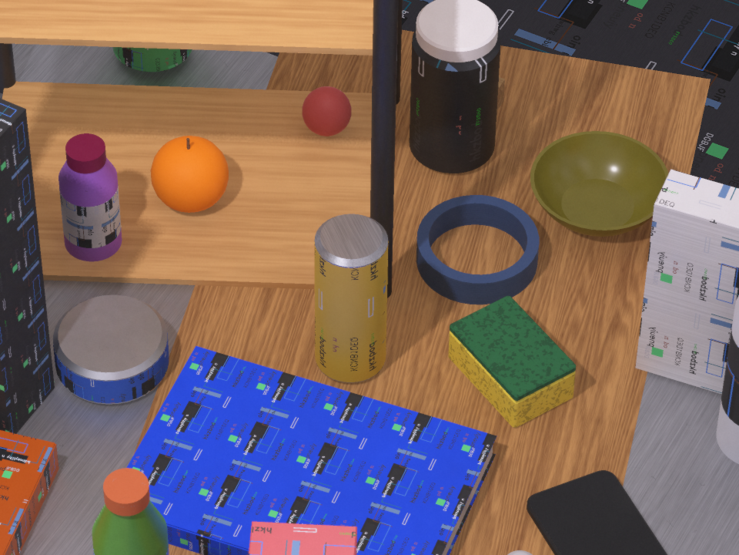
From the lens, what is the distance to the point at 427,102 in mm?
2311

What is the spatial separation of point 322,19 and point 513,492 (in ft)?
1.203

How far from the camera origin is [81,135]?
7.341 ft

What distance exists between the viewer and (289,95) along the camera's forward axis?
2416 millimetres

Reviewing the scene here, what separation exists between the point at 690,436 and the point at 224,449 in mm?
344

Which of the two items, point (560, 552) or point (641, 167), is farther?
point (641, 167)

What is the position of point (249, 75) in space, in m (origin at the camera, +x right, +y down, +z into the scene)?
(-0.098, -0.166, 2.441)

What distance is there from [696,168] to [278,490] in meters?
1.451

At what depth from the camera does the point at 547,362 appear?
2.180 m

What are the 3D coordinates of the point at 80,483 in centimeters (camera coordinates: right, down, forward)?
(-20.9, 14.9, 214.6)

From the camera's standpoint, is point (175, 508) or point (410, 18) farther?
point (410, 18)

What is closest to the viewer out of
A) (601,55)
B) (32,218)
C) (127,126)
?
(32,218)

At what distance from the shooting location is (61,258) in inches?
90.15

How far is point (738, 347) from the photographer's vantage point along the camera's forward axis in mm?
2089

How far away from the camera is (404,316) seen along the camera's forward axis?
88.98 inches

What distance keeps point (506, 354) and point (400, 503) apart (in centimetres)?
15.2

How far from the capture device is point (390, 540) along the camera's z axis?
2.086 metres
